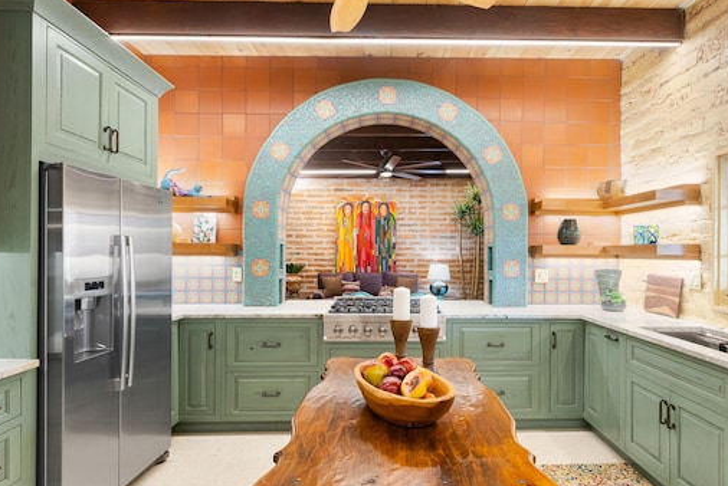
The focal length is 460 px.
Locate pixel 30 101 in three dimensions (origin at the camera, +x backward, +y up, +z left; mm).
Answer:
(-2050, 590, 1385)

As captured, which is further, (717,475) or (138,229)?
(138,229)

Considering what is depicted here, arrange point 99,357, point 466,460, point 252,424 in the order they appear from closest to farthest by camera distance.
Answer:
point 466,460, point 99,357, point 252,424

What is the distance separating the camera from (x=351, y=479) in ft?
3.51

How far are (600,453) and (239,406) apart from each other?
2512 mm

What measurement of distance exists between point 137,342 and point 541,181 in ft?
10.6

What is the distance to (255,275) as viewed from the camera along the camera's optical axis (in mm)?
3748

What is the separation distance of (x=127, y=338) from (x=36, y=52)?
1379 millimetres

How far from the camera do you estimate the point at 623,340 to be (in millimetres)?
2739

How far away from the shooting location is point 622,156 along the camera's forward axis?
3855 mm

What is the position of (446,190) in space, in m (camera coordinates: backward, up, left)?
(-7.75, 0.89, -1.42)

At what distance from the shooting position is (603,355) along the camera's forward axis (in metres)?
2.98

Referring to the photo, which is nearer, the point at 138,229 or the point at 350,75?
the point at 138,229

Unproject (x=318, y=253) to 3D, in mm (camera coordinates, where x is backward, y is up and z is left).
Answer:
(-7915, -189, 750)

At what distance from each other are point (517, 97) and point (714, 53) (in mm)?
1406

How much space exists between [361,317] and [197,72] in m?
2.48

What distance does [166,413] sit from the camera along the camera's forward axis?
2933 millimetres

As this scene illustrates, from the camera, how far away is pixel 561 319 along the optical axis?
10.9ft

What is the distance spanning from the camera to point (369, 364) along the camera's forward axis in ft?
5.54

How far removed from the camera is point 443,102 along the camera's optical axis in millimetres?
3772

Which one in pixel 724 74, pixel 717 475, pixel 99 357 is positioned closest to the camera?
pixel 717 475

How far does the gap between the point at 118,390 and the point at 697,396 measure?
2.85 m

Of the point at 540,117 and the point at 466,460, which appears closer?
the point at 466,460
